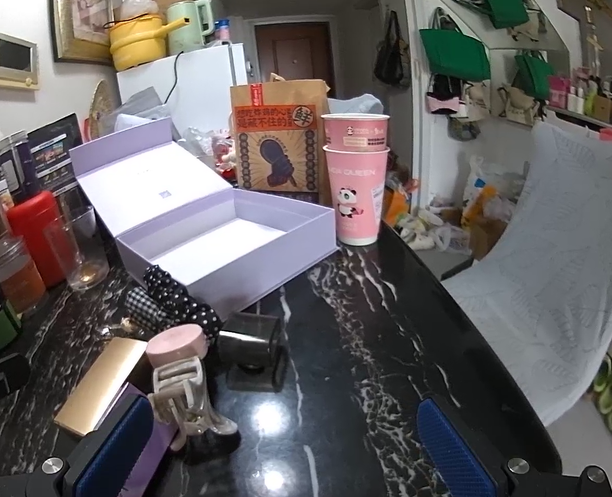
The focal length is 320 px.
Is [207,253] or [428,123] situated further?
[428,123]

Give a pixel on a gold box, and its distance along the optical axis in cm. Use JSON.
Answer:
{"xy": [99, 393], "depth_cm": 18.6}

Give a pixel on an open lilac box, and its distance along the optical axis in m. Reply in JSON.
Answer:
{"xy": [292, 258], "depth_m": 0.373}

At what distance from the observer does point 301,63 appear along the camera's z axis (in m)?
3.633

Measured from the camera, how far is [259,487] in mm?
160

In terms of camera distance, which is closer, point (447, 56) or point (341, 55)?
point (447, 56)

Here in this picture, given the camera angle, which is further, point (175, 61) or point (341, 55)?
point (341, 55)

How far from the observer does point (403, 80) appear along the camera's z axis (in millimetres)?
2037

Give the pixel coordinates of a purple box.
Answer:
(146, 461)

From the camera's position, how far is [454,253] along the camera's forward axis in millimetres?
1850

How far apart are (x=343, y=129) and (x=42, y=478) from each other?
39.8 cm

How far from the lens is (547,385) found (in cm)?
46.9

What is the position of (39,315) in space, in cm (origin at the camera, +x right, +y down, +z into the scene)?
(-39.2, 8.1, 34.7)

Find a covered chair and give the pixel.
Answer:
[578, 268]

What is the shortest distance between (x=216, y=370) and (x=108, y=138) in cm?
51.2

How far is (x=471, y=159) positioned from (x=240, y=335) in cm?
220.2

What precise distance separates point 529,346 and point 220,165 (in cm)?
86.4

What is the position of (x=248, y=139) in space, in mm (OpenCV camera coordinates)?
(-92, -183, 507)

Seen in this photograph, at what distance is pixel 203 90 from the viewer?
1096 mm

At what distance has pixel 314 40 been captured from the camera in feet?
11.525

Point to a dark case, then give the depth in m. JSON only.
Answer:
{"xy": [252, 349], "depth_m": 0.242}

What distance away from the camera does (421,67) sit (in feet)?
5.694

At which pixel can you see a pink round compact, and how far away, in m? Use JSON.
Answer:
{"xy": [179, 344], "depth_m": 0.217}
